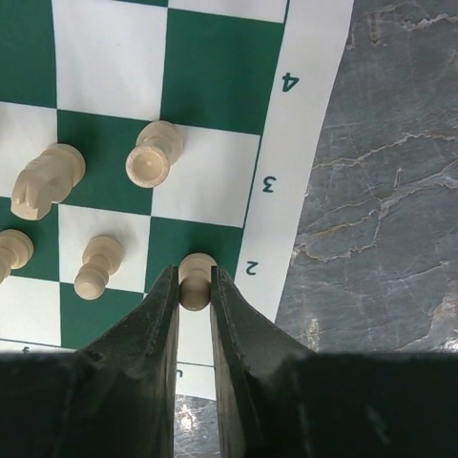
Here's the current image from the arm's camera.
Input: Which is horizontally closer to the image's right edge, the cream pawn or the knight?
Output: the cream pawn
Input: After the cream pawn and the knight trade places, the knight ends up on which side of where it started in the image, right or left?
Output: right
